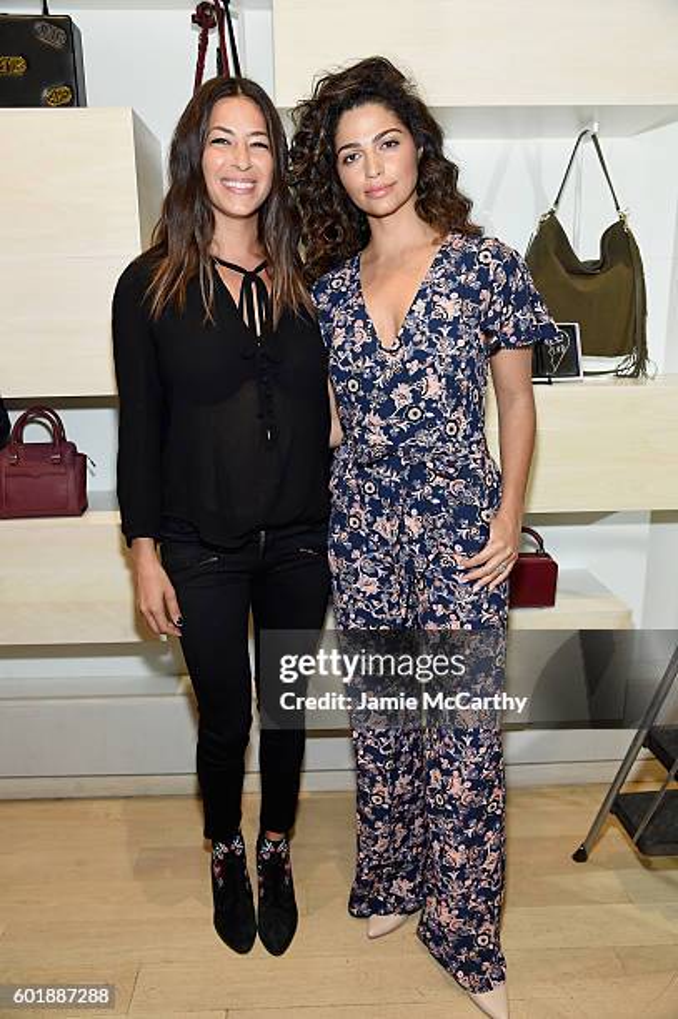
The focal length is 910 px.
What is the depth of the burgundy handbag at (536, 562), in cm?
257.4
